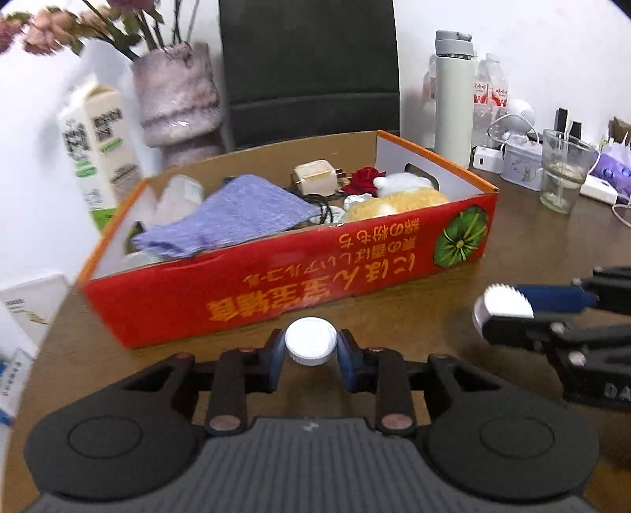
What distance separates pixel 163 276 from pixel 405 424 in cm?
15.5

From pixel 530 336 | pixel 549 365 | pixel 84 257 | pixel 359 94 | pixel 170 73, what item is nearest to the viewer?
pixel 530 336

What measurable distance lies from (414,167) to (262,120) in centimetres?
22.1

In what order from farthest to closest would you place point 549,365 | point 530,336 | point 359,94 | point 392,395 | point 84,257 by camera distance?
point 84,257 > point 359,94 > point 549,365 > point 530,336 > point 392,395

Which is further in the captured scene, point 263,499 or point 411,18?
point 411,18

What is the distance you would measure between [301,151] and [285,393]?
298 mm

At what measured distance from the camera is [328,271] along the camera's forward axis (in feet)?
0.64

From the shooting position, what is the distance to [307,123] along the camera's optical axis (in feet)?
1.29

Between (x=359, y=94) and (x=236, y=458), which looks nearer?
(x=236, y=458)

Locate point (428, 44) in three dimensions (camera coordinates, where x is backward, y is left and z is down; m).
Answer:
(-0.416, -0.224, -0.418)

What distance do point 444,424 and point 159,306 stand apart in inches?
7.02

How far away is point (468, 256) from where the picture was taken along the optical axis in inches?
9.12

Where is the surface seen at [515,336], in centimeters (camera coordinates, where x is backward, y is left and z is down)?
(-13.2, -11.3, 4.1)

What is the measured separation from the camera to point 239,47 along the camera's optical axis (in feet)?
1.03

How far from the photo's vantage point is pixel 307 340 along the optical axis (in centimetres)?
13.9

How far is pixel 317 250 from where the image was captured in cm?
18.1

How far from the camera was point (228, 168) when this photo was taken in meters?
0.35

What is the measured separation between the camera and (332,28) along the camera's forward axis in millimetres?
314

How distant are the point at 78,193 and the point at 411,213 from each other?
654 millimetres

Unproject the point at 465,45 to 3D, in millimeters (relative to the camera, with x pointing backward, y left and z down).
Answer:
(-299, -226, -319)

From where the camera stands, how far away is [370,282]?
213mm

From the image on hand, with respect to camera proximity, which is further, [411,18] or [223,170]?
[411,18]

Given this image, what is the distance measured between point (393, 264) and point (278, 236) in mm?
88
